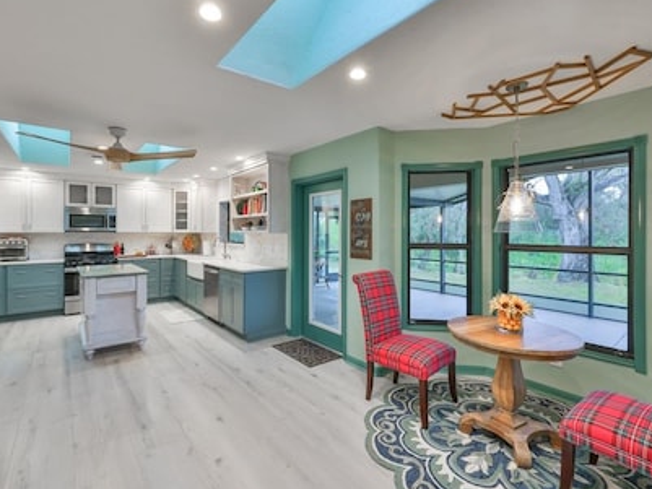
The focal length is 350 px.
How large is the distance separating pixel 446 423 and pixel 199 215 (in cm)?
590

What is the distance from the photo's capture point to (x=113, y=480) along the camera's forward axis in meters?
2.01

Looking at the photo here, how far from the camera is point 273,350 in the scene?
4.21 meters

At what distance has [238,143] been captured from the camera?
13.3 feet

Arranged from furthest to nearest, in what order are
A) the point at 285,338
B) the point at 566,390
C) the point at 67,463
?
the point at 285,338 → the point at 566,390 → the point at 67,463

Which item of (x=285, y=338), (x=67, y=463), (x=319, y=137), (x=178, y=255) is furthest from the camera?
(x=178, y=255)

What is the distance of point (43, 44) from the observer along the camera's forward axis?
1.86 meters

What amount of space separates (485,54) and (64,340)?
5.48m

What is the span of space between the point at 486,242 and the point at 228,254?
4186 millimetres

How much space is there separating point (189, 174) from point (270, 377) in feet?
14.1

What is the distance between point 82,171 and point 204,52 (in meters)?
4.95

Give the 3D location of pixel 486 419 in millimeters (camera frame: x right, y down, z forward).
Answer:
(1108, 1214, 2523)

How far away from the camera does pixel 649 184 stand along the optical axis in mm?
2633

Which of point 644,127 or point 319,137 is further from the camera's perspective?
point 319,137

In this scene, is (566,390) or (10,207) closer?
(566,390)

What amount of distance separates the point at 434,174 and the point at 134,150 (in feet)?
12.5

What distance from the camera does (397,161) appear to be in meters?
3.65

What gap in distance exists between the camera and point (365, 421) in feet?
8.84

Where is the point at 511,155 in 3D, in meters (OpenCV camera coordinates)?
(1.75, -0.86, 3.34)

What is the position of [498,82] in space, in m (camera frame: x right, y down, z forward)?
(1.19, -1.14, 2.41)

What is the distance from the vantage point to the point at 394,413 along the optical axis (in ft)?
9.21

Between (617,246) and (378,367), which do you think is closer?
(617,246)

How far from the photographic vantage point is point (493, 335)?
2469 millimetres
